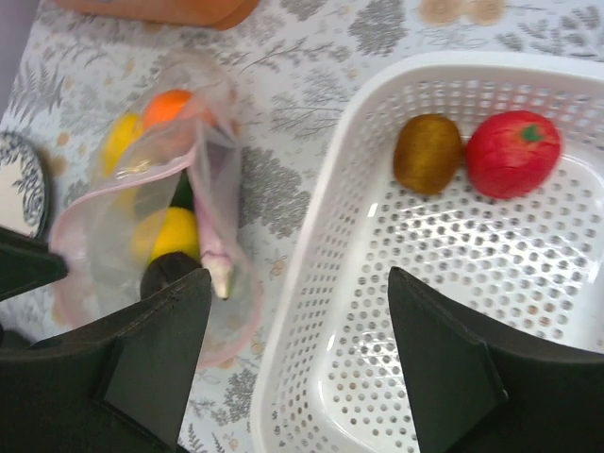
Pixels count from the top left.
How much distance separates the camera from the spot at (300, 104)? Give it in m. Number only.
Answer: 0.394
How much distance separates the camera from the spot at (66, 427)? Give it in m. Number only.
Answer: 0.063
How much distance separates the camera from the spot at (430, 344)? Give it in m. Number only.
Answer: 0.101
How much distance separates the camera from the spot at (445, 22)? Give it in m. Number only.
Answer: 0.349
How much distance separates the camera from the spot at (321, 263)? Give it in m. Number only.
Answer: 0.313
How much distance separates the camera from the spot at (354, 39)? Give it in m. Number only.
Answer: 0.380
